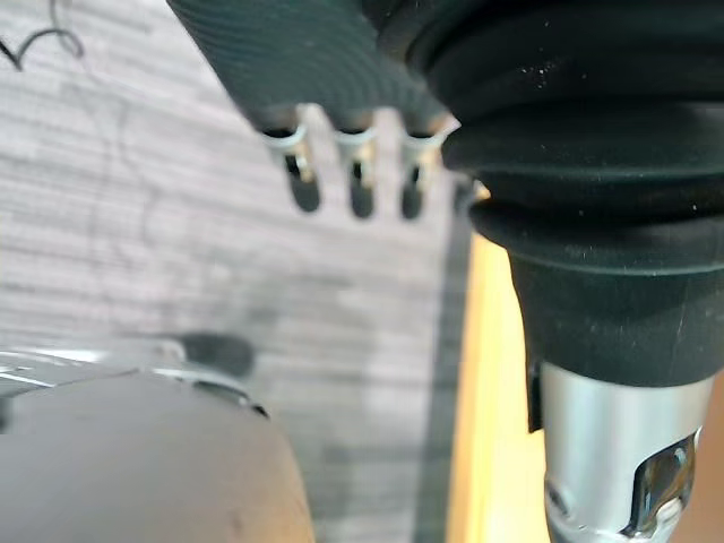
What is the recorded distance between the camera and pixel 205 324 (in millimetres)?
520

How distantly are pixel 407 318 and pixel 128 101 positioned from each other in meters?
0.58

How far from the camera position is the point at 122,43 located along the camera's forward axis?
0.53 meters

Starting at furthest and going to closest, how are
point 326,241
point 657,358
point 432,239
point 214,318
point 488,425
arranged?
1. point 432,239
2. point 326,241
3. point 214,318
4. point 488,425
5. point 657,358

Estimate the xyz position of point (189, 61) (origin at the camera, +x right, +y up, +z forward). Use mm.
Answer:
(-301, 363, 564)

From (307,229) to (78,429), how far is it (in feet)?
1.55

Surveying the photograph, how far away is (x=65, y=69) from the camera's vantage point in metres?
0.49

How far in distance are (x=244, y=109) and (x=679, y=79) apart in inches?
4.49

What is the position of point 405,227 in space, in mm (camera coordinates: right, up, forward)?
(66, 109, 689)

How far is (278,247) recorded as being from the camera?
1.905 feet

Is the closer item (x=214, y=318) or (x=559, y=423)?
(x=559, y=423)

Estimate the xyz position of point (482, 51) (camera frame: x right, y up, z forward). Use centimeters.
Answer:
(1.8, 3.9, 5.8)

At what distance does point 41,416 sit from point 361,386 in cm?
47.9

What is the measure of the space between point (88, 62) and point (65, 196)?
0.21 metres

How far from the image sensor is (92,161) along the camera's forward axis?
1.613 ft

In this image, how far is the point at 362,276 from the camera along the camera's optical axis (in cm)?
63.6

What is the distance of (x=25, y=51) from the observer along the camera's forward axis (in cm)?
47.4

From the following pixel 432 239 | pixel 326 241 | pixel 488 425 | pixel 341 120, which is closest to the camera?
pixel 341 120

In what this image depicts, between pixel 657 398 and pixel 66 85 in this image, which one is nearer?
pixel 657 398

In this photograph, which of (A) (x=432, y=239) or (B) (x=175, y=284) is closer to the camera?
(B) (x=175, y=284)

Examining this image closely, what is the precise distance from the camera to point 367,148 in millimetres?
176

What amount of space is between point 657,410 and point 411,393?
608mm

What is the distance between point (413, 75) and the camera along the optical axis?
7.8cm
